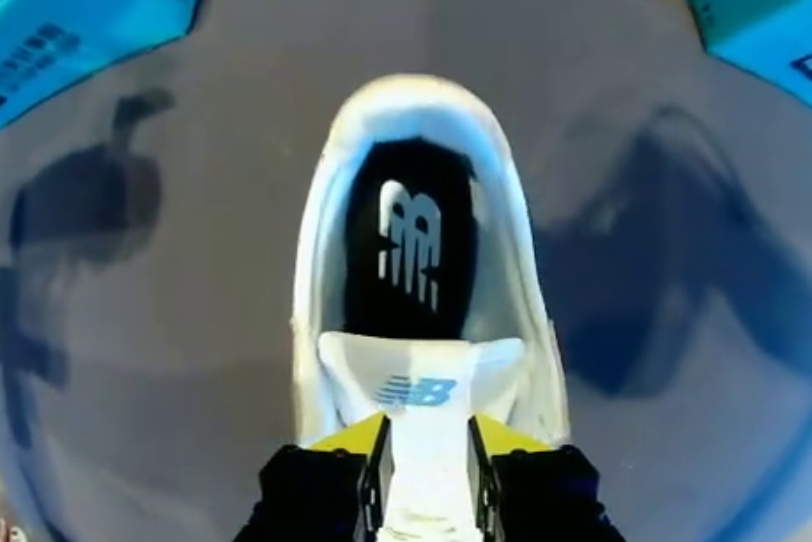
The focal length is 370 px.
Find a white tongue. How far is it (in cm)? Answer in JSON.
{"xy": [428, 383], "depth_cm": 11.1}
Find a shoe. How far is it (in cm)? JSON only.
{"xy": [420, 319], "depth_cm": 17.7}
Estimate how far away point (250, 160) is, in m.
0.203
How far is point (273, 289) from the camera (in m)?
0.212
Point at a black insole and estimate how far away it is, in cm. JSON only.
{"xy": [409, 224], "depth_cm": 16.9}
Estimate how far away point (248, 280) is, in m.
0.211
